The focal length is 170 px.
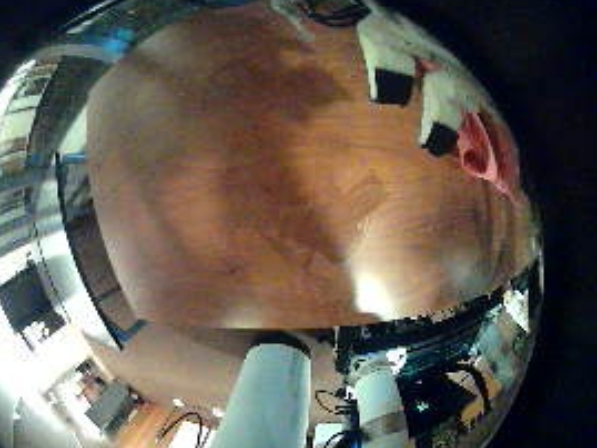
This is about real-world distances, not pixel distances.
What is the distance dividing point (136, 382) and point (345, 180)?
506.0 centimetres

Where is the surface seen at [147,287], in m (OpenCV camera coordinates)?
(-0.257, 0.099, 0.193)

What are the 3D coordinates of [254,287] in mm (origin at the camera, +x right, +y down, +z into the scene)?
(-55, 80, 196)

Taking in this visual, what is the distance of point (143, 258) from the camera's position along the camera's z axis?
0.19 metres

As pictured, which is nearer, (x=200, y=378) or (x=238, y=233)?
(x=238, y=233)

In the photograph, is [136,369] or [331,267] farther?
[136,369]

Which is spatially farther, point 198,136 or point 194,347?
point 194,347

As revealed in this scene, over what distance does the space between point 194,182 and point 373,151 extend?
20.6cm

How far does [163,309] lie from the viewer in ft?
0.66

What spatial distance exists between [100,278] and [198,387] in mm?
1979

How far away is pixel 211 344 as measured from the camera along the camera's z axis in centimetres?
107.2

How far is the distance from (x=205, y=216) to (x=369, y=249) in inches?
7.80

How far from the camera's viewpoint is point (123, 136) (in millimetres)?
158

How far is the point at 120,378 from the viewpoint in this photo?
1377mm

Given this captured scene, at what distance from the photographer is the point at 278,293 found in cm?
19.8

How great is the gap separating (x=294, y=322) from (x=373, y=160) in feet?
0.73

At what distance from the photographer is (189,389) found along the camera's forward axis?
4.013 feet

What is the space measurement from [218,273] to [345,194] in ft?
0.59

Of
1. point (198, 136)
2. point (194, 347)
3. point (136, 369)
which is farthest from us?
point (136, 369)

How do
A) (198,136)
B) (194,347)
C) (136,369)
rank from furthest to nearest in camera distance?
(136,369)
(194,347)
(198,136)

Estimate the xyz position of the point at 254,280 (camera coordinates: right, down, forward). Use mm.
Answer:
(-54, 71, 195)

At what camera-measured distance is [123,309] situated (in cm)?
101.4

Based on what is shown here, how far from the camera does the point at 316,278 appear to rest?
19.6 cm
